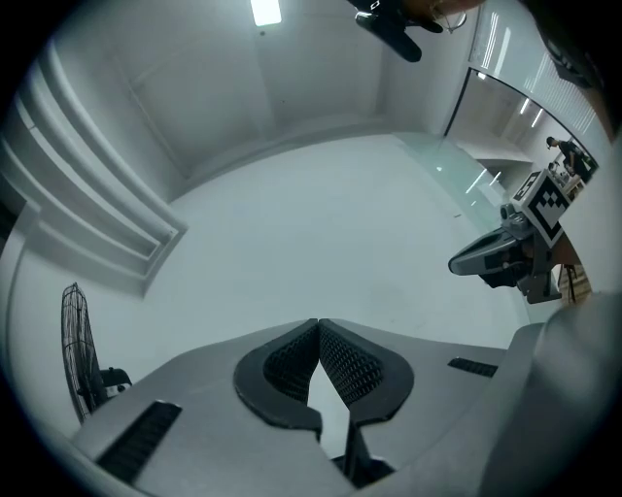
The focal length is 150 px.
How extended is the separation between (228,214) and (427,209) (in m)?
1.31

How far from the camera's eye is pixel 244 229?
84.4cm

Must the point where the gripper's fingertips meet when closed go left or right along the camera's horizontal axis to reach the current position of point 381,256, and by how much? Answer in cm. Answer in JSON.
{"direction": "right", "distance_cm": 32.6}

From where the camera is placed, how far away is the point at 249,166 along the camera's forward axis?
45.50 inches

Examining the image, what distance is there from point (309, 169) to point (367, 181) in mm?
439

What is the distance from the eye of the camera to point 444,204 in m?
0.80

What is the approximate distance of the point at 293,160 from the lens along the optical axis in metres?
1.11

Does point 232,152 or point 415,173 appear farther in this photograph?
point 232,152

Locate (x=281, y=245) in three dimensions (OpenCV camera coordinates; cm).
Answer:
(-17.2, -2.1, 77.1)

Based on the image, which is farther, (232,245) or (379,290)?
(232,245)

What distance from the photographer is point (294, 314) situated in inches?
24.20

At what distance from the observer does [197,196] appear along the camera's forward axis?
1.07 meters

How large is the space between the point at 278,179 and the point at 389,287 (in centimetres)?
100.8

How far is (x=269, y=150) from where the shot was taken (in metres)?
1.45

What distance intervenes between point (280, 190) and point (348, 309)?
0.84m

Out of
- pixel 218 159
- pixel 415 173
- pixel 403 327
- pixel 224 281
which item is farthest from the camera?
pixel 218 159

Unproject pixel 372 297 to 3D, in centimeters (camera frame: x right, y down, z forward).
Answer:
(26.1, 21.6, 61.1)

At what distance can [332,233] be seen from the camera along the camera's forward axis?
0.77 meters

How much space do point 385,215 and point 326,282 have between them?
513 millimetres

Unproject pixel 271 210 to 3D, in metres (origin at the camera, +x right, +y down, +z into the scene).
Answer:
(-0.264, -0.244, 0.885)

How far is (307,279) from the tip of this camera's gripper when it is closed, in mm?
577

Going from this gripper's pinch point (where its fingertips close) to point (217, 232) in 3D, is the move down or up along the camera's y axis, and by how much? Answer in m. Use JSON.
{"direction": "up", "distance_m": 0.162}

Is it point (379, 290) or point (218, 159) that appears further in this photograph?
point (218, 159)

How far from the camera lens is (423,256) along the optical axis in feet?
2.18

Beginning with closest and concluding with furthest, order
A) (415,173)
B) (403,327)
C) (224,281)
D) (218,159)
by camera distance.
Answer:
(403,327) → (224,281) → (415,173) → (218,159)

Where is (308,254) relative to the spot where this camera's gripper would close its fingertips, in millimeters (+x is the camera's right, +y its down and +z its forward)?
(-34, -24, 621)

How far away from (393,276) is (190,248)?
122.8 cm
